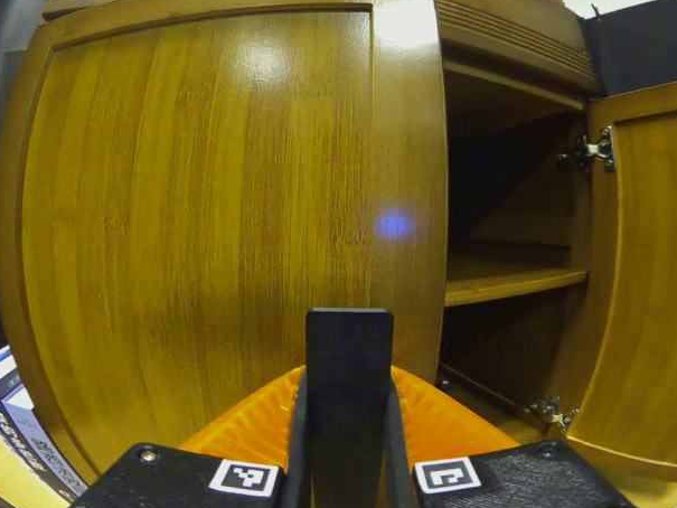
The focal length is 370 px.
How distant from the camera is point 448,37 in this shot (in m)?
0.225

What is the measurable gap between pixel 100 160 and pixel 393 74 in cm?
14.8

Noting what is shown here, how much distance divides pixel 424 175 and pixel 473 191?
0.440 m

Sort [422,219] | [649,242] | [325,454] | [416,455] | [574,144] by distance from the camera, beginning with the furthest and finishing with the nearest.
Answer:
[574,144] > [649,242] > [422,219] > [325,454] > [416,455]

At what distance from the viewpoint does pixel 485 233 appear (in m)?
0.520

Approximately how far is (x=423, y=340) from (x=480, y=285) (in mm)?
176

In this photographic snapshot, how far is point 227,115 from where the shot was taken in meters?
0.142

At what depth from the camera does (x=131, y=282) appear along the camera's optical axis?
0.149 m

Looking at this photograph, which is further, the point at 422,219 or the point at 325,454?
the point at 422,219

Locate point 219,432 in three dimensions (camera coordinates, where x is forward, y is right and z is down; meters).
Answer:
(0.093, -0.036, 0.064)

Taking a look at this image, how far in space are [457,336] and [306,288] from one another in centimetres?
55.1

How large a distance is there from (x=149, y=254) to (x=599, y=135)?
424 millimetres

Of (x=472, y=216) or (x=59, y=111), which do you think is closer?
(x=59, y=111)

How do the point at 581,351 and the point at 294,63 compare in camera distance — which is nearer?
the point at 294,63

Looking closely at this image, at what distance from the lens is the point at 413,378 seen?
12.5 cm

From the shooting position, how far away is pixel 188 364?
0.507 feet

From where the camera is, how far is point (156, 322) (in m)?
0.152

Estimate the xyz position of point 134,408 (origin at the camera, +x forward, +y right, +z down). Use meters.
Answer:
(0.155, -0.108, 0.100)

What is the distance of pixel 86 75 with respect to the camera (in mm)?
132

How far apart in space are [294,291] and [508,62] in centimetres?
28.6

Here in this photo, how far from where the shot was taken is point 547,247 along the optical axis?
1.303 feet

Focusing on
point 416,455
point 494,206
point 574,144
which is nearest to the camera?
point 416,455

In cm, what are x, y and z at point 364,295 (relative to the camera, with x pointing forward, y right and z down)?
(15.1, 1.1, 2.0)
